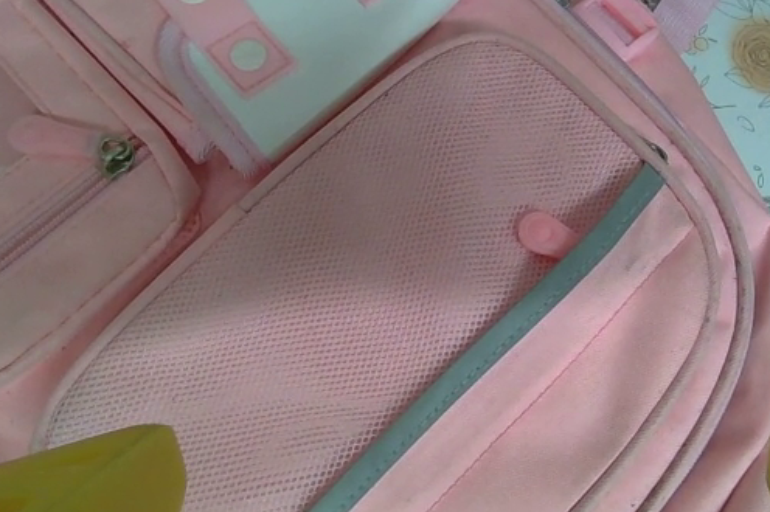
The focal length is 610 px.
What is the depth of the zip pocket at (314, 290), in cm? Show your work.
Physical size ~ 9.7 cm
Edges: (240, 215), (437, 414)
Apparent size = sqrt((437 - 240)**2 + (414 - 215)**2) = 280 px
Distance = focal length * physical size / apparent size = 610 * 9.7 / 280 = 21.1 cm
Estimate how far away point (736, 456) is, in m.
0.215
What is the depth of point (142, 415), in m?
0.189
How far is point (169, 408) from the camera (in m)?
0.190
